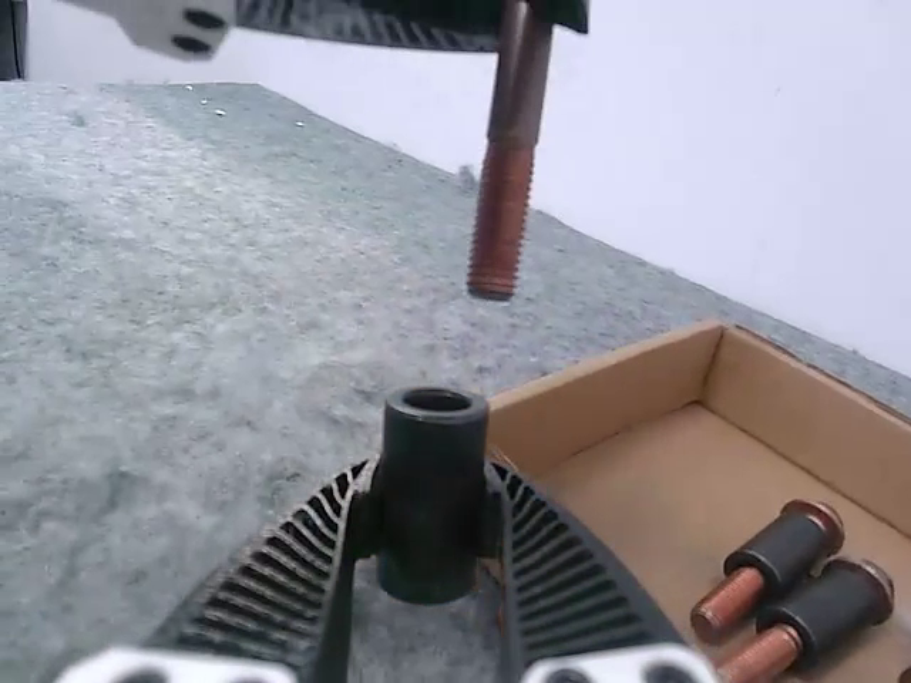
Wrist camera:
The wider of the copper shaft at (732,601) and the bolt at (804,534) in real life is the bolt.
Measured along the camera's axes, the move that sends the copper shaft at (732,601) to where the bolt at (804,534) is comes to 3 centimetres to the right, 1 centimetre up and 2 centimetres forward.
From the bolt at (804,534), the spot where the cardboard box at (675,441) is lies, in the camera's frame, 3 centimetres to the left, 2 centimetres up and 5 centimetres forward.
